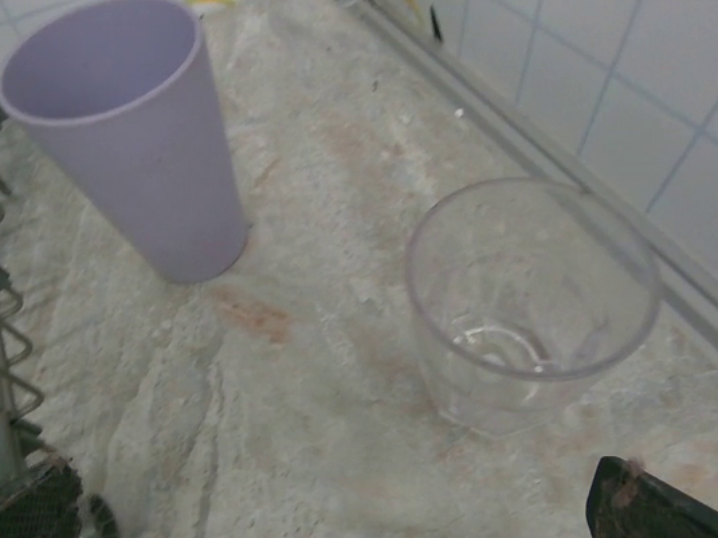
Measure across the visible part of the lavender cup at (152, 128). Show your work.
Real size ≈ 7.7 cm
Endpoints: (84, 193), (212, 73)
Size in the image = √((212 - 84)² + (193 - 73)²) = 175 px
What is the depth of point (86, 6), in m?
0.234
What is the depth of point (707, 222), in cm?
30.0
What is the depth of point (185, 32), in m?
0.228
